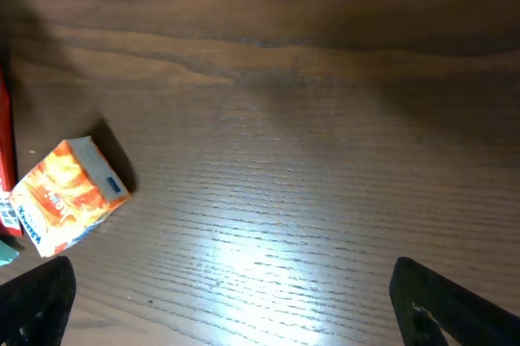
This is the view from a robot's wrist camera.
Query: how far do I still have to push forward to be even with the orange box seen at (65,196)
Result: 9.8 cm.
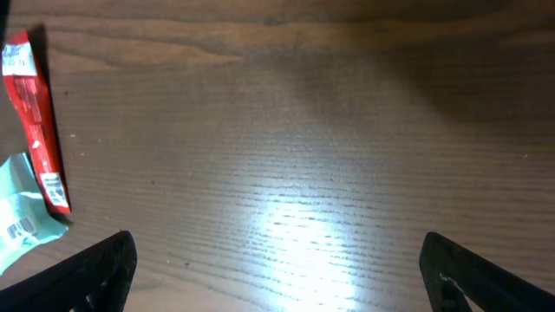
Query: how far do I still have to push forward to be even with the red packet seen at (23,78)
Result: 15.5 cm.
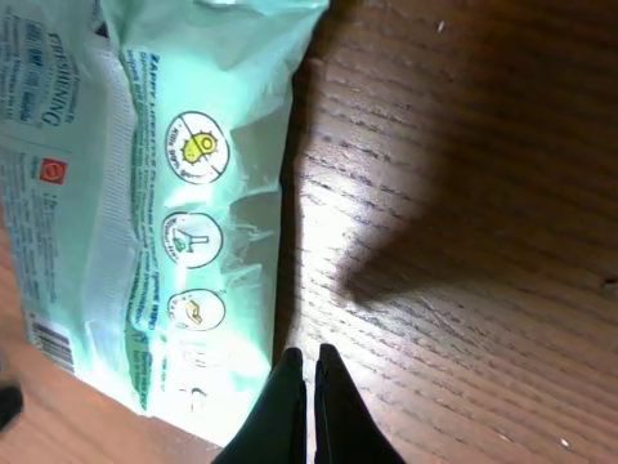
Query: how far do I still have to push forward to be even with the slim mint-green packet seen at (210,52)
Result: 1.5 cm.
